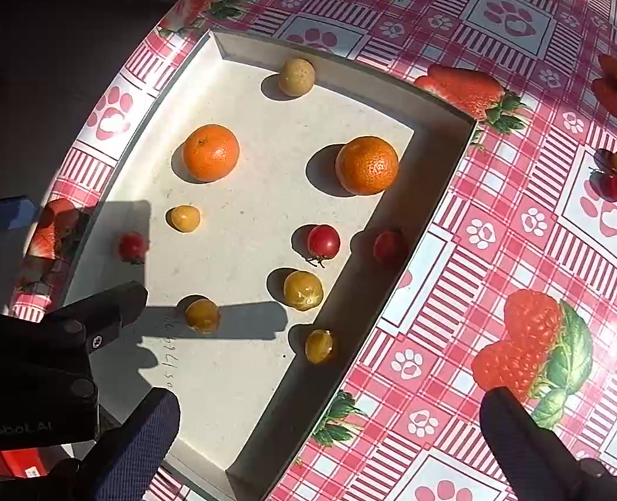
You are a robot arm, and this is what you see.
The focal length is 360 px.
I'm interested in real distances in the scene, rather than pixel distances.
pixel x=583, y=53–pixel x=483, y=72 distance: 115 mm
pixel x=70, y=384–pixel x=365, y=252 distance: 182 mm
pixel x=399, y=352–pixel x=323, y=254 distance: 77 mm
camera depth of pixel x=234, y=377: 230 mm
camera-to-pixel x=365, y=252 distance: 225 mm
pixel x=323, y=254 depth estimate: 216 mm
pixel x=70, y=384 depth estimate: 79 mm
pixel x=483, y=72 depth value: 229 mm
